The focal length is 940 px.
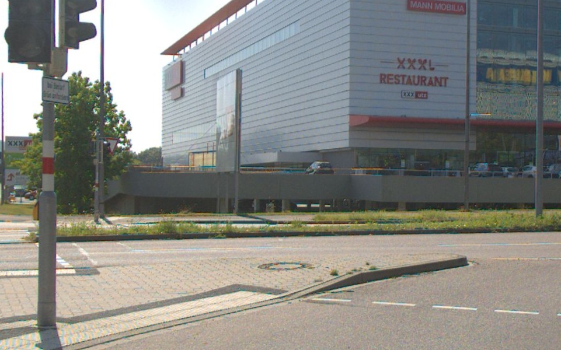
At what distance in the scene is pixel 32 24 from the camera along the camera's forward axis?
28.3 ft

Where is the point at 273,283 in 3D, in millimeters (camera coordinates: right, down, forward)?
(-82, 1287, 11800)

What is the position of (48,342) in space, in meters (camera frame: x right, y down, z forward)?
(-1.96, 1.36, 8.19)

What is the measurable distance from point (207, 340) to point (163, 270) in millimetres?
4833

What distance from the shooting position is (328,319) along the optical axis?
9524 millimetres

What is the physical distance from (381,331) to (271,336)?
3.59 ft

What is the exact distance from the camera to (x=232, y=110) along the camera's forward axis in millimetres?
42194

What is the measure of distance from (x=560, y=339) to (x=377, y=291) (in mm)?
3166

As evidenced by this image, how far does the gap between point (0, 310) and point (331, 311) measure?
3.38m

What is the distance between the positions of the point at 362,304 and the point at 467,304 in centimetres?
118

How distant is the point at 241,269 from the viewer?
507 inches

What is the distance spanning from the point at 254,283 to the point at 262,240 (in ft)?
26.9

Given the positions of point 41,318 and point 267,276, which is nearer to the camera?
point 41,318

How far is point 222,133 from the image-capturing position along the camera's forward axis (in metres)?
44.2

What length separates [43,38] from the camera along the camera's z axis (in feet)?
29.1

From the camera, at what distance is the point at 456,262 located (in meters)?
14.2

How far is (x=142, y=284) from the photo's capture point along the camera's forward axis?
466 inches

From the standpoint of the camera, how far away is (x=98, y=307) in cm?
1010

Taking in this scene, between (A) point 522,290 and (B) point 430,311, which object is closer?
(B) point 430,311

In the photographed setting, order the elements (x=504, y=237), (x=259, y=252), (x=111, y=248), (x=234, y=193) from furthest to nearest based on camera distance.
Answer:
(x=234, y=193) → (x=504, y=237) → (x=111, y=248) → (x=259, y=252)

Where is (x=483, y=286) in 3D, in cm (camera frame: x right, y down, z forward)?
(261, 136, 1196)

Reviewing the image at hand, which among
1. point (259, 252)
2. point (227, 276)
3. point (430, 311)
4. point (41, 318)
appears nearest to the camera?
point (41, 318)
